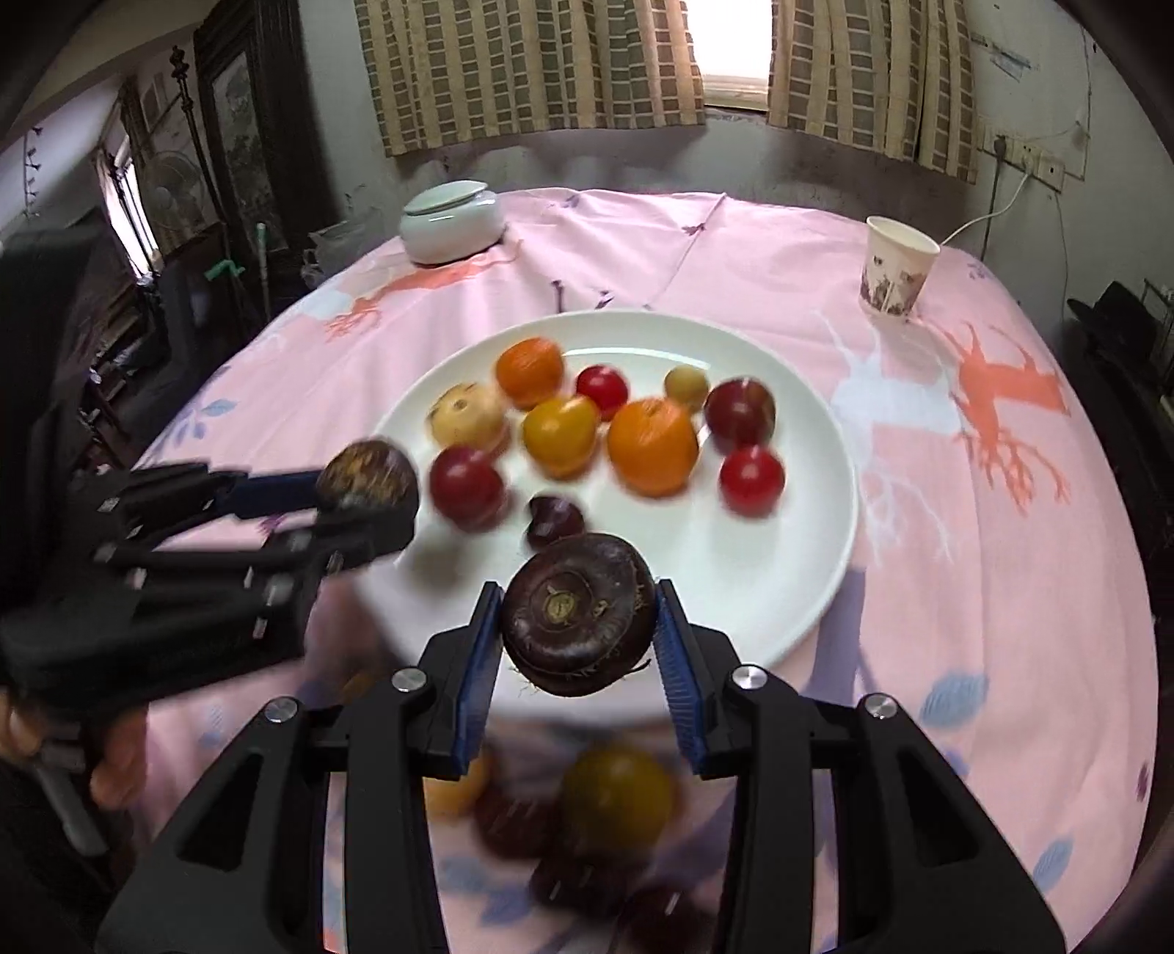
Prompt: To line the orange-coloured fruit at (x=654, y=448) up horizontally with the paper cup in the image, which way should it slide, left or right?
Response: Right

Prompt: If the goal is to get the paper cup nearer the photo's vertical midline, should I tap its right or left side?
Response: Right

